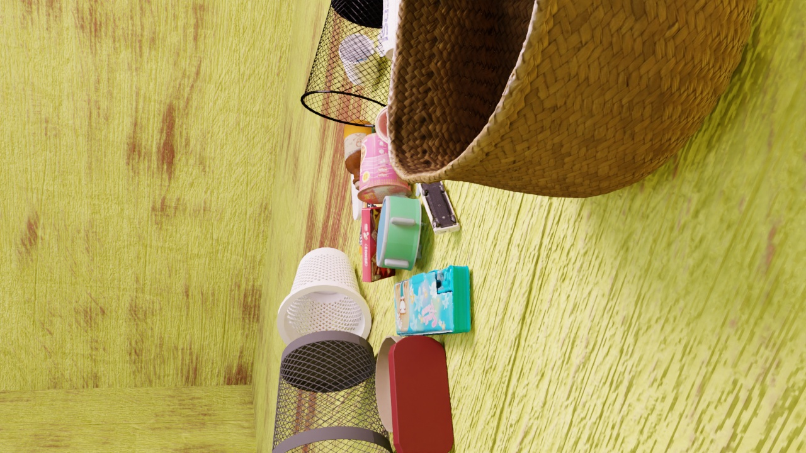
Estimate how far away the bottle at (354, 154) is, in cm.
126.8
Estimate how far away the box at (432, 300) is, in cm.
87.7
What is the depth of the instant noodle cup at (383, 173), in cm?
104.4
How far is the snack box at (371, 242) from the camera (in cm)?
105.7
